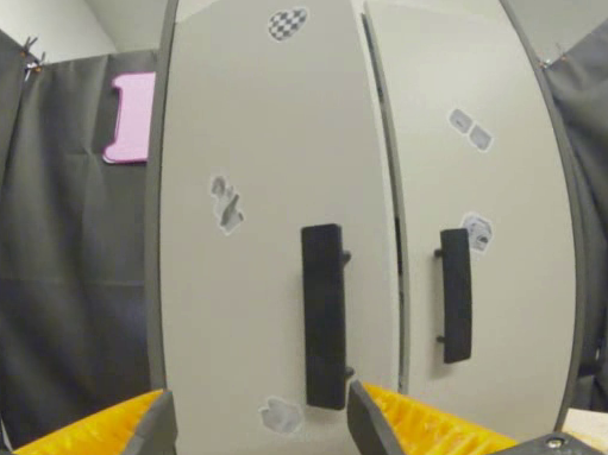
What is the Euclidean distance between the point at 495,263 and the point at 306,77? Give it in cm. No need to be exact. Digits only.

32

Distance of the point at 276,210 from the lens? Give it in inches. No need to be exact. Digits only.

15

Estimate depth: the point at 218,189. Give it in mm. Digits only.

403

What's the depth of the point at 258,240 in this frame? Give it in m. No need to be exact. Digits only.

0.37

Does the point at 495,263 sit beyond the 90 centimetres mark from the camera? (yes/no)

no

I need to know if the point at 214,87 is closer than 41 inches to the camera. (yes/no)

yes

